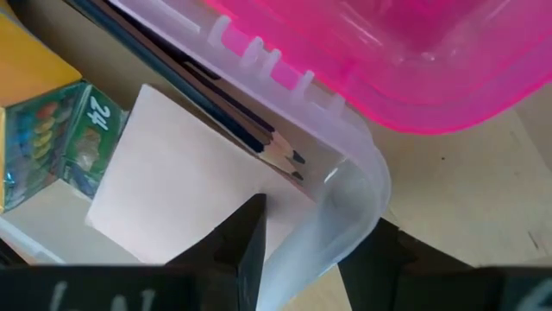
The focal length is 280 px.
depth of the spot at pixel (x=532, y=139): 8 cm
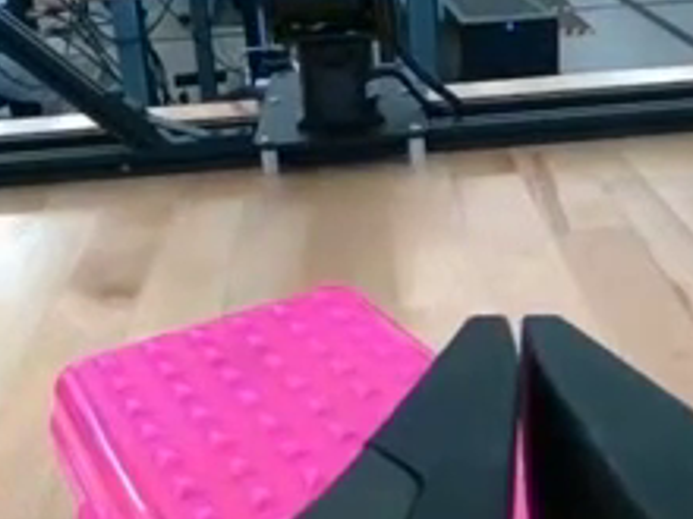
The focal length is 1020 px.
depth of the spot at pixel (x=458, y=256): 59 cm
